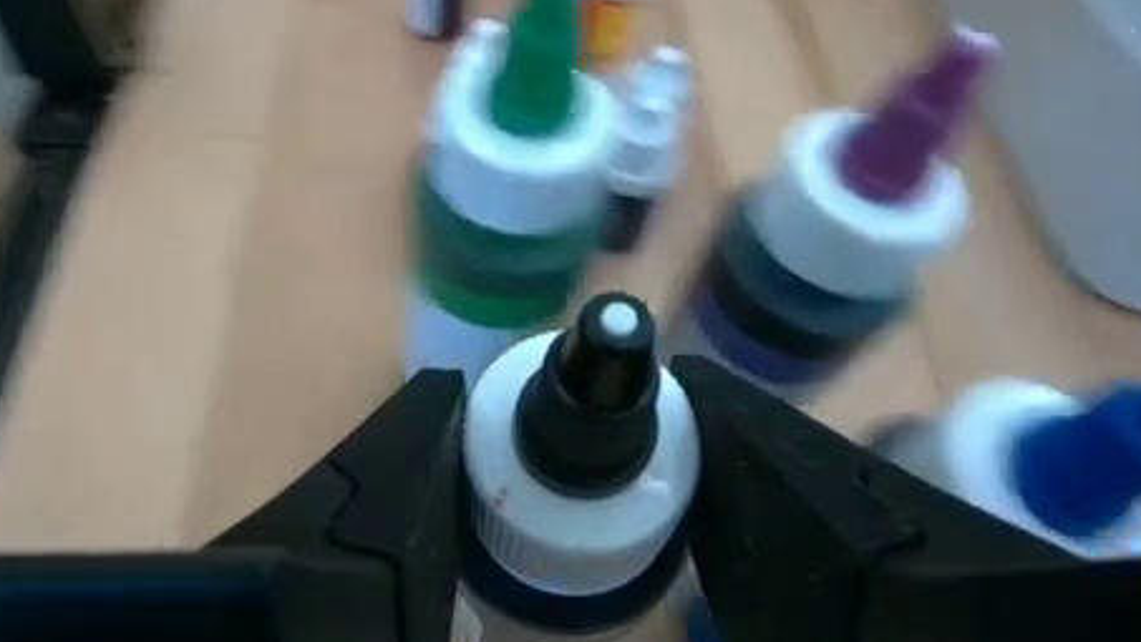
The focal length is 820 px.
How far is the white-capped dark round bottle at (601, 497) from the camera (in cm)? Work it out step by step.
True size ~ 2.4 cm
Endpoints: (469, 490), (687, 502)
Size in the image = sqrt((687 - 469)**2 + (502 - 490)**2) = 218 px
Distance = focal length * true size / size in the image = 820 * 2.4 / 218 = 9.0 cm
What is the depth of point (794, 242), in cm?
12.4
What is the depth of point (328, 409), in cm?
19.3
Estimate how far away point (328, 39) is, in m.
0.268
